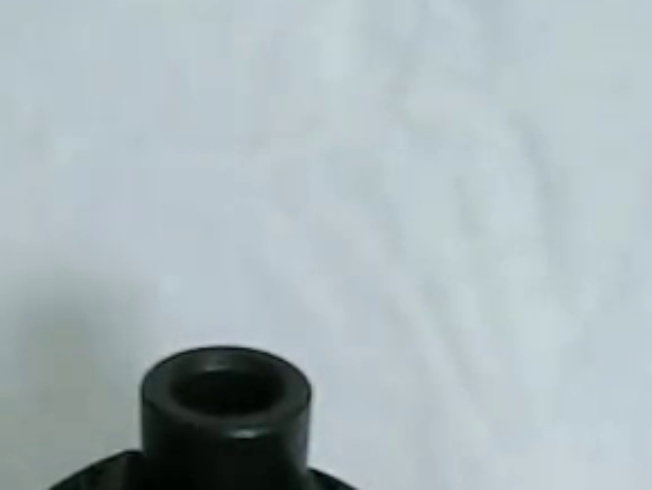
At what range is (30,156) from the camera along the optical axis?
6.13 inches

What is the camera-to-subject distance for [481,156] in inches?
6.19

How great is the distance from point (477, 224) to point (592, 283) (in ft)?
0.063

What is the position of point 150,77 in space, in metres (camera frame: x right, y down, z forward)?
(-0.027, -0.025, 0.157)

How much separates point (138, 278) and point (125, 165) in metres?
0.017

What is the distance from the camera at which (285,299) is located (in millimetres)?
155

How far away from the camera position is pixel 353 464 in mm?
152

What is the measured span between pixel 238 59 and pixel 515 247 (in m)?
0.051

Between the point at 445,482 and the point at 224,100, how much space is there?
0.067m

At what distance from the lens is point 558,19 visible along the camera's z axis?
0.523 feet

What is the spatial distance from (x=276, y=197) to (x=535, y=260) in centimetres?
4.0

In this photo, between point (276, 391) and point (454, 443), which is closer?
point (276, 391)

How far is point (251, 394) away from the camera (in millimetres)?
126

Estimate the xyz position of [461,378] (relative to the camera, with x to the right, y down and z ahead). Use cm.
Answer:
(2.0, 2.0, 15.4)

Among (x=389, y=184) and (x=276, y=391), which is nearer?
(x=276, y=391)

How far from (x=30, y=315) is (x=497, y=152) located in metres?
0.075

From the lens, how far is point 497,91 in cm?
15.8

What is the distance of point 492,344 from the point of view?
155mm

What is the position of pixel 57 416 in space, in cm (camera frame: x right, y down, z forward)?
(-4.1, 2.6, 15.2)

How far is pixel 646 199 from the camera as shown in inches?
6.19

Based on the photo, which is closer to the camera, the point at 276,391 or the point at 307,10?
the point at 276,391
